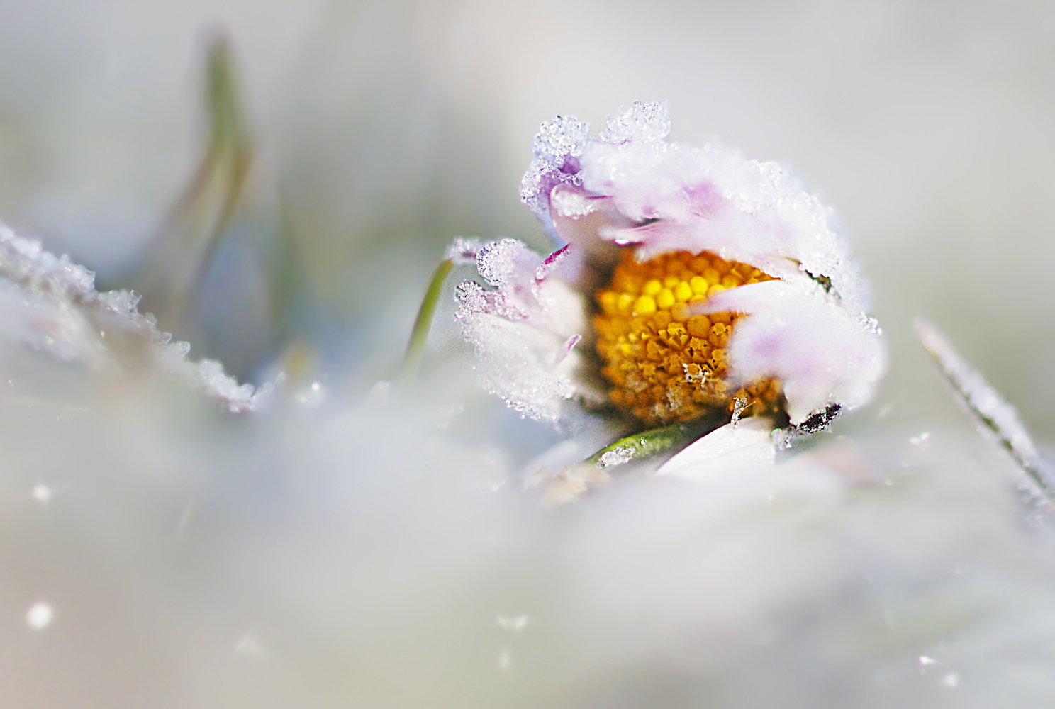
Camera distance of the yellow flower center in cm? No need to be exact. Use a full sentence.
In camera coordinates, the yellow flower center has a depth of 4 cm.
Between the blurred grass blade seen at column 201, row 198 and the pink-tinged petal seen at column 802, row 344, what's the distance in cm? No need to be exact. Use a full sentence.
The distance of the blurred grass blade seen at column 201, row 198 from the pink-tinged petal seen at column 802, row 344 is about 3 cm.
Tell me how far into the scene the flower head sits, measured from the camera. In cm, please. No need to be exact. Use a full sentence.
From the viewpoint of this photo, the flower head is 4 cm away.
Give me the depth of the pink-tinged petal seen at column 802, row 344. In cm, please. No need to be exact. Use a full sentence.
The camera sees the pink-tinged petal seen at column 802, row 344 at a depth of 4 cm.
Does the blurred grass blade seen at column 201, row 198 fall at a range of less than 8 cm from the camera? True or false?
True.
